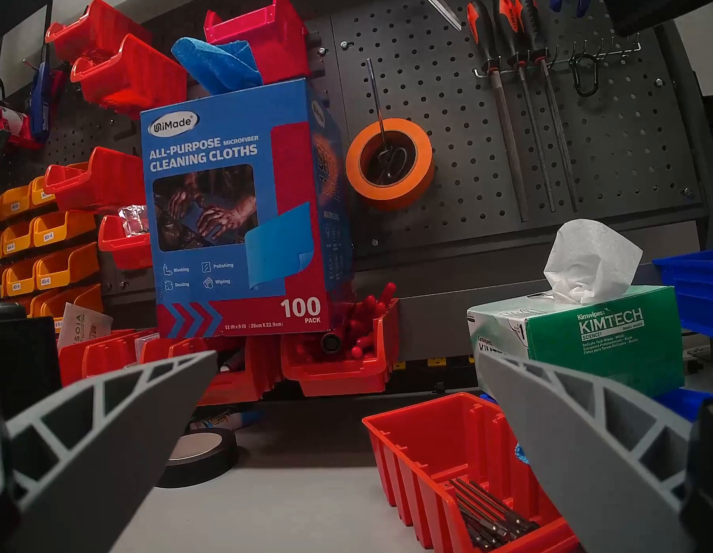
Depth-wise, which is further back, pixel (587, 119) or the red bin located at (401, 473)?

pixel (587, 119)

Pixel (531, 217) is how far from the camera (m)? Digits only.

0.491

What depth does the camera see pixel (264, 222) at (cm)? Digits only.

35.5

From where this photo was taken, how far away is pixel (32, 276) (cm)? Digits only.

60.8

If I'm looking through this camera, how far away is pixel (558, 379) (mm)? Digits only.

86

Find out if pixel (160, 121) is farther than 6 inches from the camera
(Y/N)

Y

